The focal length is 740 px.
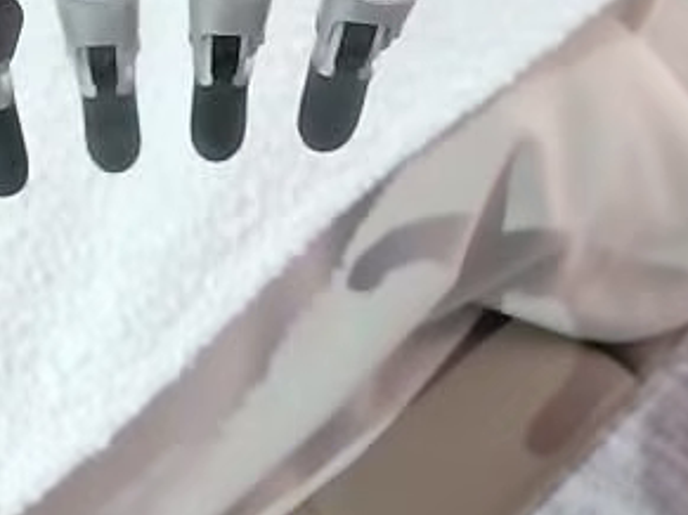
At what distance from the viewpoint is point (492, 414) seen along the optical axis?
0.466 m

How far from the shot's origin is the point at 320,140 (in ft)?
0.528

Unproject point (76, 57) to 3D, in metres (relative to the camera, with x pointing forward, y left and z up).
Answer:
(0.121, 0.044, 0.034)

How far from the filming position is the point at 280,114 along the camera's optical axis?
0.920 ft

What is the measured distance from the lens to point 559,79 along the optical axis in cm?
38.4

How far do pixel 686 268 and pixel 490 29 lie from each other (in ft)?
0.797

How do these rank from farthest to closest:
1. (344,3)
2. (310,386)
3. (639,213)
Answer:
(639,213)
(310,386)
(344,3)

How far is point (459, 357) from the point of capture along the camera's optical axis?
469 mm

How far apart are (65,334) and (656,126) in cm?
36.9

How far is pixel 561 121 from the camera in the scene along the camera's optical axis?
0.394 m

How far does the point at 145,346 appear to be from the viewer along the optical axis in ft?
0.756

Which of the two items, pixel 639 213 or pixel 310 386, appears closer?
pixel 310 386

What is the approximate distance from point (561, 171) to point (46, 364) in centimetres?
27.4

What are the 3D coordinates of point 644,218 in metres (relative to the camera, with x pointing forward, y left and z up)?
(0.472, -0.158, 0.020)

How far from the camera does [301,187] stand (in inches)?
10.66

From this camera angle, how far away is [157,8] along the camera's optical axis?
28.6 cm

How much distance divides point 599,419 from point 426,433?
11.8cm

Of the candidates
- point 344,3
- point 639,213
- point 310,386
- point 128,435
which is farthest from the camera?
point 639,213

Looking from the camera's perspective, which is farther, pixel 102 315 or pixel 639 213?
pixel 639 213

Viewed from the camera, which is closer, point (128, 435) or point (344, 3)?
point (344, 3)

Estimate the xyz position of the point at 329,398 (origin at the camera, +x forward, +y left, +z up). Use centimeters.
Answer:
(31.0, 0.5, -5.7)

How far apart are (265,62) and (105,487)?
0.544ft

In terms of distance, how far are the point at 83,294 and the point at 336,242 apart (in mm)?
96
